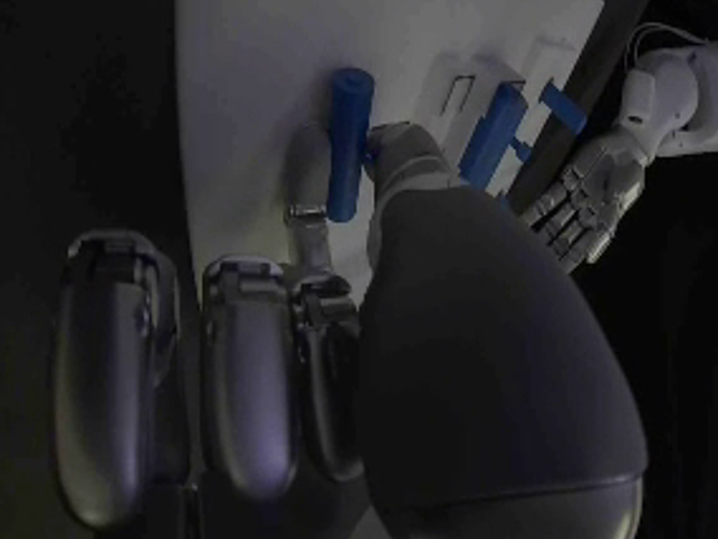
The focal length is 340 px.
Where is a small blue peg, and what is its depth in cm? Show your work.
Position in the image: (347, 137)
Edge pixels: (341, 222), (352, 70)
Size in pixels = √((352 - 341)² + (222 - 70)²) = 152 px
Real size ≈ 5.8 cm
Distance = focal length · real size / size in pixels = 340 · 5.8 / 152 = 13.0 cm
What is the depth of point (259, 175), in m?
0.119
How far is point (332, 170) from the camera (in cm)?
14.1
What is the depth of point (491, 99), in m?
0.179
